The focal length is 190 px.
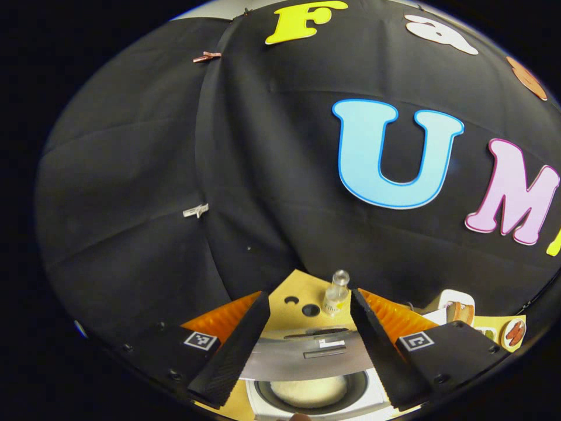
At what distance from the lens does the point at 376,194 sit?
42.3 centimetres

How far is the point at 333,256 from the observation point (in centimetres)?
55.6

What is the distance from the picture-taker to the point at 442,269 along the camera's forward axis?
36.5cm

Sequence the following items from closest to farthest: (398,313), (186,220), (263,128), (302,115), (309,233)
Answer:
(398,313), (302,115), (263,128), (309,233), (186,220)

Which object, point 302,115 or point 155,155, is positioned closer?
point 302,115

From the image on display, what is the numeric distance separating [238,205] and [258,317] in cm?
57.7

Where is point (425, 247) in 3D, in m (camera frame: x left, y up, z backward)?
(-0.387, -0.113, -0.385)

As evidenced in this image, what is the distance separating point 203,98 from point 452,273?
1.066 meters

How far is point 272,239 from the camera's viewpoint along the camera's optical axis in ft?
2.189

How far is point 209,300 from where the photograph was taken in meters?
0.801

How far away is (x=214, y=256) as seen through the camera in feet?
2.562

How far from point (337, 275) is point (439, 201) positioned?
330mm

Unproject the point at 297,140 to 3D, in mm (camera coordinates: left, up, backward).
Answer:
(-42, 221, -482)

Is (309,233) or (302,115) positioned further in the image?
(309,233)

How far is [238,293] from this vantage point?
84.2 cm

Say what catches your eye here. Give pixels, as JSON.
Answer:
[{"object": "raised lid", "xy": [308, 358]}, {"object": "pot", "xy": [308, 390]}]

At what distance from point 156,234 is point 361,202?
2.275 feet

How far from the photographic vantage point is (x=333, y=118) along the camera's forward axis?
40.9 cm
